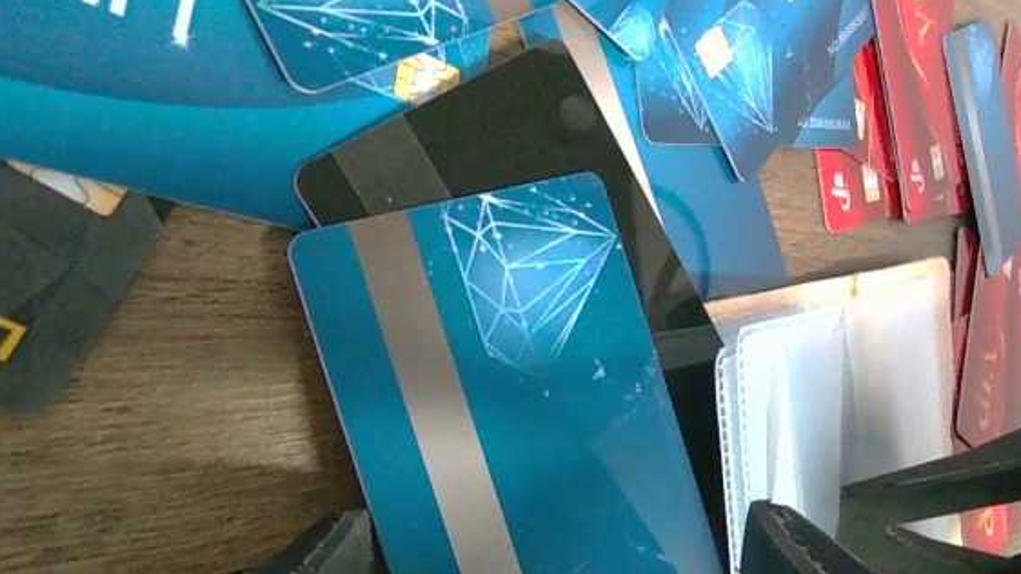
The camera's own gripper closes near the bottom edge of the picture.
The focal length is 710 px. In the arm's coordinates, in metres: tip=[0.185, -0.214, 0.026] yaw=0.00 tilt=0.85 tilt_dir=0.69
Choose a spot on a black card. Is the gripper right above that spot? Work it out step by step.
Black card: pixel (59, 240)
Spot straight below the gripper: (523, 538)
Error right in the picture ≈ -0.055 m
Error up in the picture ≈ 0.040 m
Picture right, in the arm's axes = (cos(yaw), sin(yaw)) = (cos(0.00), sin(0.00)) = (1.000, 0.000)
Picture up, in the arm's axes = (-sin(yaw), cos(yaw)) = (0.000, 1.000)
Move = error right × picture right + error up × picture up = -0.055 × (1.000, 0.000) + 0.040 × (0.000, 1.000) = (-0.055, 0.040) m
Goal = tip + move = (0.185, -0.214) + (-0.055, 0.040) = (0.130, -0.174) m
Length of the move = √((-0.055)² + 0.040²) = 0.068 m
Lined up (within 0.02 m)? 0.068 ≥ 0.02, so no
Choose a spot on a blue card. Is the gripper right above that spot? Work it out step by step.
Blue card: pixel (478, 322)
Spot straight below the gripper: (523, 538)
Error right in the picture ≈ -0.005 m
Error up in the picture ≈ 0.031 m
Picture right, in the arm's axes = (cos(yaw), sin(yaw)) = (cos(0.00), sin(0.00)) = (1.000, 0.000)
Picture up, in the arm's axes = (-sin(yaw), cos(yaw)) = (0.000, 1.000)
Move = error right × picture right + error up × picture up = -0.005 × (1.000, 0.000) + 0.031 × (0.000, 1.000) = (-0.005, 0.031) m
Goal = tip + move = (0.185, -0.214) + (-0.005, 0.031) = (0.180, -0.183) m
Length of the move = √((-0.005)² + 0.031²) = 0.031 m
Lined up (within 0.02 m)? 0.031 ≥ 0.02, so no
